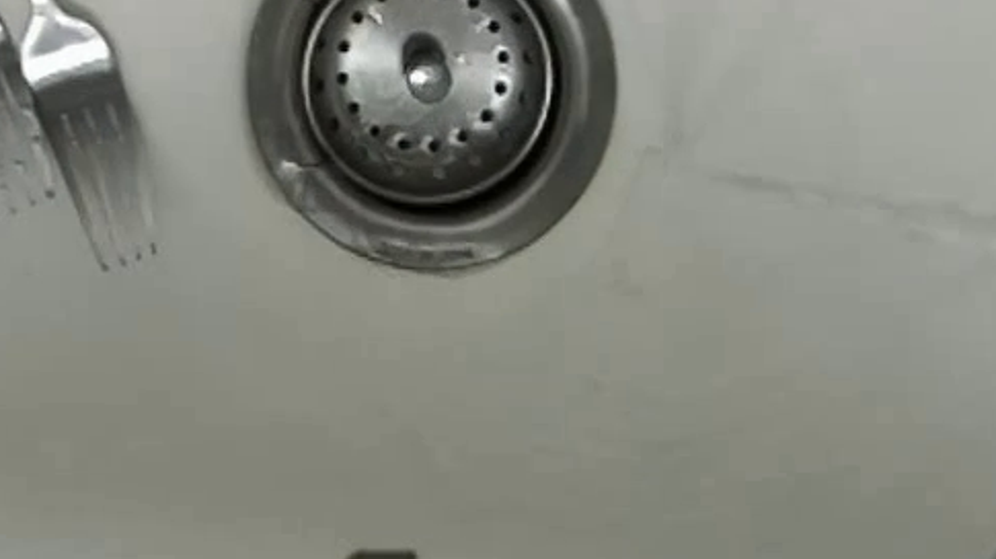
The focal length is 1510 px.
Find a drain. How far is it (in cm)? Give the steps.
Location: (426, 40)
Endpoints: (249, 80), (613, 80)
Apparent size = 613 - 249 = 364 px
Physical size ≈ 11.2 cm
Distance = focal length * physical size / apparent size = 1510 * 11.2 / 364 = 46.5 cm
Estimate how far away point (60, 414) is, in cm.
47.1
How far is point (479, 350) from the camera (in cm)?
48.6
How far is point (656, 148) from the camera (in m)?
0.477
